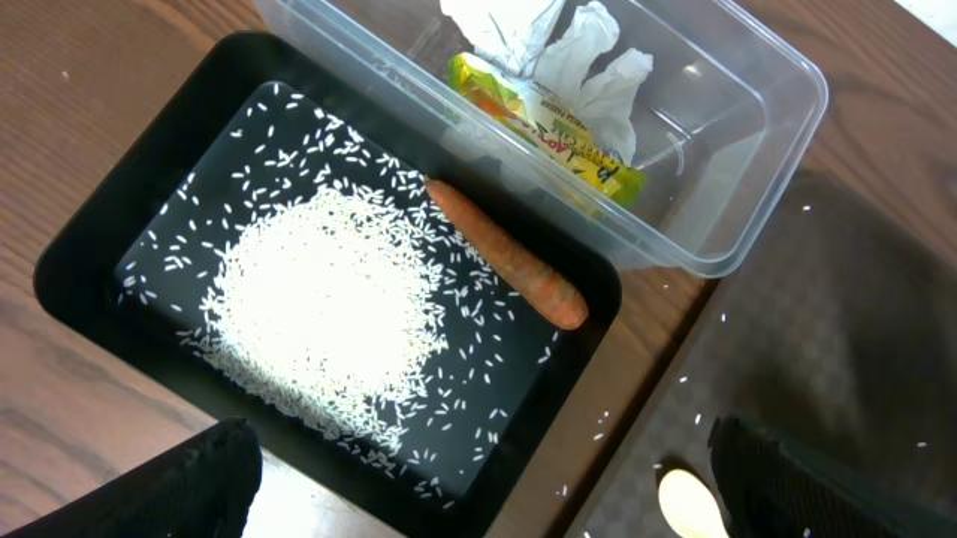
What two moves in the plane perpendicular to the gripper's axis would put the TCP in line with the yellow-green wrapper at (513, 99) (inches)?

right 0.7 inches and up 1.5 inches

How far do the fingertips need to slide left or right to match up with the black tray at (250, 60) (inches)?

left 5.4 inches

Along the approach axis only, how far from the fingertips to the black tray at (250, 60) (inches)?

9.5 inches

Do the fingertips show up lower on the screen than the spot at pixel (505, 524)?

no

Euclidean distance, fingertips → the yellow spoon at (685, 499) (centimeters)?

27.3 centimeters

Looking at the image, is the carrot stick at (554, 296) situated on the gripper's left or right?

right

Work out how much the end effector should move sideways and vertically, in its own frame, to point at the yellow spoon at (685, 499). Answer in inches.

right 5.1 inches and down 7.6 inches

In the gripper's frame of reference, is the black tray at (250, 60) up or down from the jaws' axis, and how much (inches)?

up 2.3 inches

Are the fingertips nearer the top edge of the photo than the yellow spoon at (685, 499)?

yes

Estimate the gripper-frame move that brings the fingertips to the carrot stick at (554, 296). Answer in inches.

right 1.7 inches, down 2.7 inches and forward 7.2 inches

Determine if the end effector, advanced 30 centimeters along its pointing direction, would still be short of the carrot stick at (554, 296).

no

